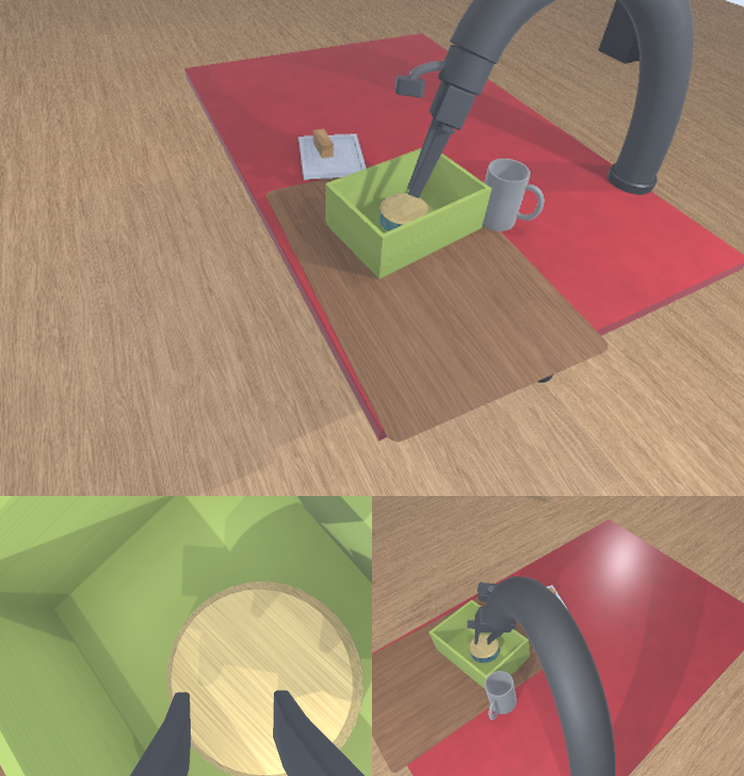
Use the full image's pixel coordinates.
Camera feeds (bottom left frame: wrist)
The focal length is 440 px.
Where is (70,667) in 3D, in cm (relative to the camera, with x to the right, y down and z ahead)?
(-6.1, 1.7, 23.7)

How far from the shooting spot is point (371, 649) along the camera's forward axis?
20.1 centimetres

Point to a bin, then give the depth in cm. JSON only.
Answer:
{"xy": [156, 542], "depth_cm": 24.3}

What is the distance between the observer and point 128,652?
0.810ft

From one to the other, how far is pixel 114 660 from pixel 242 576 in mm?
85

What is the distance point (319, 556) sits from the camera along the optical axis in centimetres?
21.1

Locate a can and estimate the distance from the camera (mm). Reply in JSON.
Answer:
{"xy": [257, 661], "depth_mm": 185}

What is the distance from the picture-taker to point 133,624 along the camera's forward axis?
9.69 inches

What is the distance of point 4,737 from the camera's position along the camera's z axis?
169mm

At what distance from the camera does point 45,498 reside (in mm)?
185

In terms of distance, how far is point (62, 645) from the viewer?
24.6 cm

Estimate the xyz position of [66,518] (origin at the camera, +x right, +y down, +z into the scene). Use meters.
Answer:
(-0.054, -0.054, 0.203)

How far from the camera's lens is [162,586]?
9.49 inches
